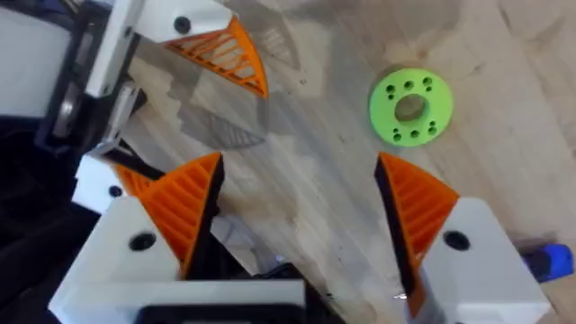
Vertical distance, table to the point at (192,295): 34 centimeters.
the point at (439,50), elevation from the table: 0 centimeters.
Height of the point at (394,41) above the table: 0 centimeters.
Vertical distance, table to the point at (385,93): 2 centimeters.
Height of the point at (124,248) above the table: 33 centimeters.
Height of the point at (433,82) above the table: 2 centimeters.
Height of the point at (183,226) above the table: 31 centimeters.
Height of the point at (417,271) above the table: 32 centimeters.
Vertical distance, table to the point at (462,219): 31 centimeters.
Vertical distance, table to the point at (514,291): 33 centimeters.
